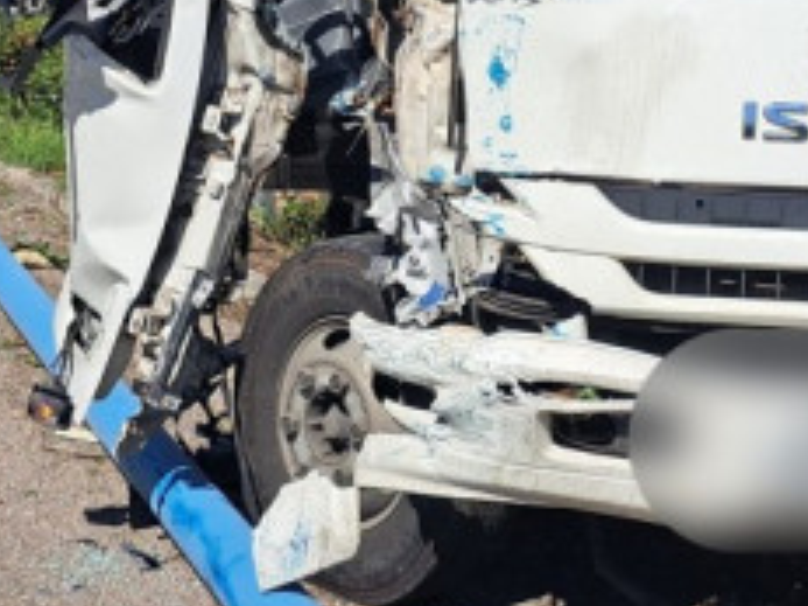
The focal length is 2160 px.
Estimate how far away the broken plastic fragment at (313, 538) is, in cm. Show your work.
Endpoints: (306, 474), (306, 580)
Physical size ≈ 23.3 cm
Size in the image = 580 − 474 = 106 px
Distance = focal length × physical size / size in the image = 2160 × 23.3 / 106 = 474.8 cm
